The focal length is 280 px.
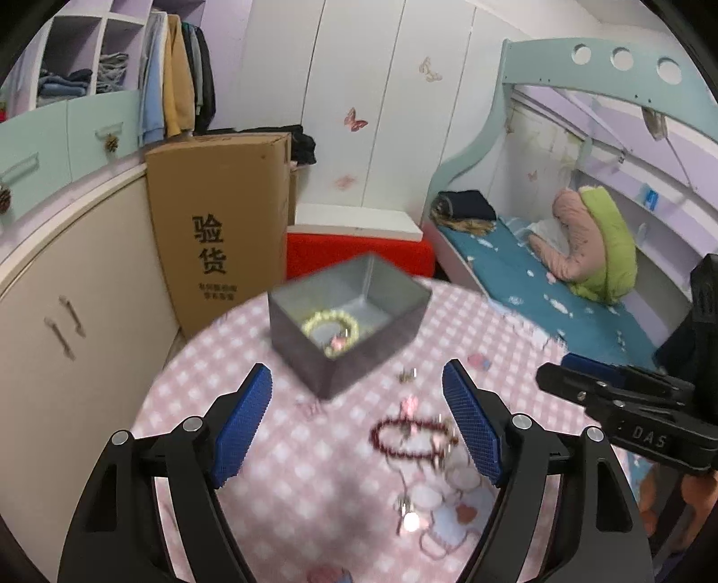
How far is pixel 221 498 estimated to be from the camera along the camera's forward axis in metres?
0.153

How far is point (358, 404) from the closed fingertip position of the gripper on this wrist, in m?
0.133

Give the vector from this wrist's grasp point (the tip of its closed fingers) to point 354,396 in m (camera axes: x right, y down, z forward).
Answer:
(0.000, 0.058, 0.123)

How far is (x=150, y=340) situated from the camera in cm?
79.1

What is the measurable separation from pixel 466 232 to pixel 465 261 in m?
0.301

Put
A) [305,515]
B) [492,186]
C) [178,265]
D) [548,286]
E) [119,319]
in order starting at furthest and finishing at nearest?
[492,186], [548,286], [178,265], [119,319], [305,515]

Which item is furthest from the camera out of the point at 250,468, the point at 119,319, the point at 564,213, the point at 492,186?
the point at 492,186

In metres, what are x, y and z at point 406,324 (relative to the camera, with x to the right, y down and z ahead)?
(0.052, 0.026, 0.274)

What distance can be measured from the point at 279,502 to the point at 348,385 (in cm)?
12.7

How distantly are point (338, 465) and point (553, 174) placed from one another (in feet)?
7.163

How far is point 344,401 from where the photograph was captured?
0.248 meters

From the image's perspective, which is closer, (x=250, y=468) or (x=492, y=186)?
(x=250, y=468)

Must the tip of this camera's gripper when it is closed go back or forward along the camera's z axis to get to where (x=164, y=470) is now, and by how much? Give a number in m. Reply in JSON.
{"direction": "back", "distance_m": 0.075}

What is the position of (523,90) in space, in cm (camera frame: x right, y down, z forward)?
(101.8, -125.6, 107.7)

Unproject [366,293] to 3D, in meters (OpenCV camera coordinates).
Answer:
(0.015, -0.007, 0.366)

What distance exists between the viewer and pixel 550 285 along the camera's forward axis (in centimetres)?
112.3

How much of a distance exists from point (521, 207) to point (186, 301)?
2.069 metres

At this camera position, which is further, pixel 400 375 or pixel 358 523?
pixel 400 375

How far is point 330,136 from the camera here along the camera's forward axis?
4.202 ft

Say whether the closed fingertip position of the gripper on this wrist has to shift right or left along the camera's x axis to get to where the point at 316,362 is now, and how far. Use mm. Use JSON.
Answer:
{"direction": "left", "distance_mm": 31}

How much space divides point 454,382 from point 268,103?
151.4cm

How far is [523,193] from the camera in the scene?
61.49 inches

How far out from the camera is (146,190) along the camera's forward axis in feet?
2.207

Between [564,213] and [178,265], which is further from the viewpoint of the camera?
[564,213]

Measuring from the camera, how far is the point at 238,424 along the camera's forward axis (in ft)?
0.257

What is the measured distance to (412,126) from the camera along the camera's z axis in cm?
128.0

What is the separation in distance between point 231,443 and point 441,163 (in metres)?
1.682
